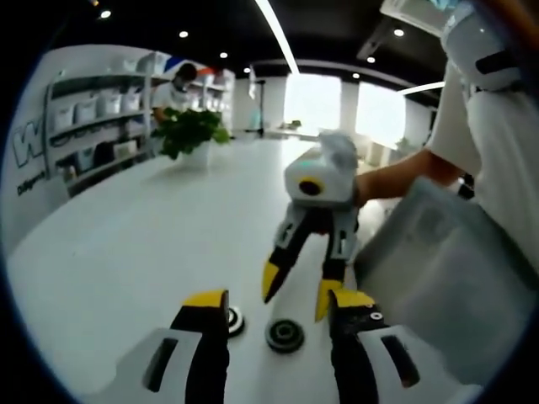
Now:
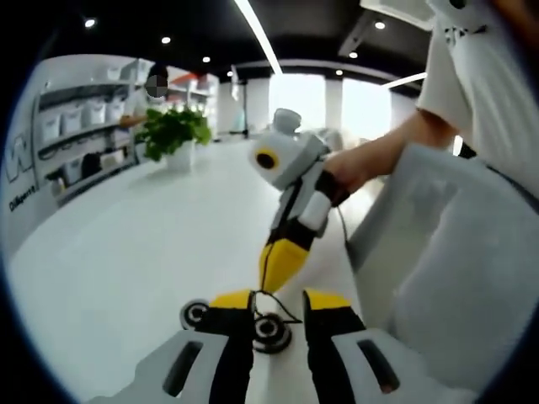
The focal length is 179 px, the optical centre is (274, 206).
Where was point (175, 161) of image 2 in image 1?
[192, 160]
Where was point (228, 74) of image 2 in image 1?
[245, 70]
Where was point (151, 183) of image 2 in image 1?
[167, 181]
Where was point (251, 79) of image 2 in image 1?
[268, 78]
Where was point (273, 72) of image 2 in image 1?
[290, 71]
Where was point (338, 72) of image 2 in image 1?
[355, 76]
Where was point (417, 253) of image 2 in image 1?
[414, 277]
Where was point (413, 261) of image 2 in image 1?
[410, 283]
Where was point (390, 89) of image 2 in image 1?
[405, 96]
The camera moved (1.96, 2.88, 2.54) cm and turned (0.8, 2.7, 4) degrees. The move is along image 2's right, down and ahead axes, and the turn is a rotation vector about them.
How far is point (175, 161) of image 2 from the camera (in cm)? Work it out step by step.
In image 1: (192, 160)
Lens distortion: too large to triangulate
Depth by eye ~ 69.0 cm
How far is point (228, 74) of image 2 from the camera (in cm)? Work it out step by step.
In image 1: (245, 70)
Lens distortion: too large to triangulate
Depth by eye ~ 409.1 cm
